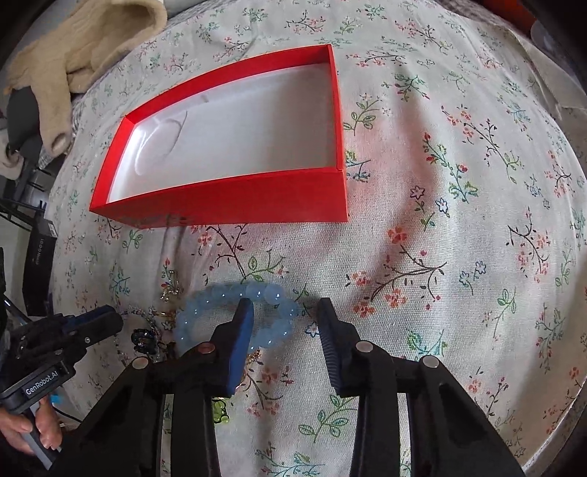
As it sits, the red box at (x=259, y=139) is 5.7 cm tall.
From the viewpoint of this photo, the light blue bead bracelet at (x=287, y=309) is 12.4 cm away.
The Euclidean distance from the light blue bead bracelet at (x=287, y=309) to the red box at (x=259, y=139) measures 9.4 cm.
